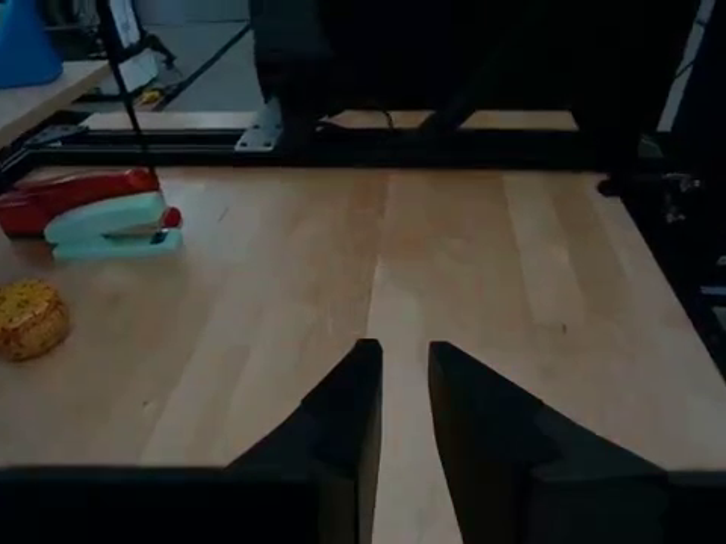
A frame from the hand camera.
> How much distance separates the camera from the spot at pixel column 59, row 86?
About 16.8 inches
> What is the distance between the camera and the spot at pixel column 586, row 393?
About 13.0 inches
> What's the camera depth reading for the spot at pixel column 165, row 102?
About 117.6 inches
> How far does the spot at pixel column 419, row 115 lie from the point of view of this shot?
About 25.7 inches
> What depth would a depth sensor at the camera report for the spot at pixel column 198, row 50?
About 139.8 inches
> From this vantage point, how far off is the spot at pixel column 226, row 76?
About 130.5 inches
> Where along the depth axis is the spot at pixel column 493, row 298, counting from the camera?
About 16.1 inches
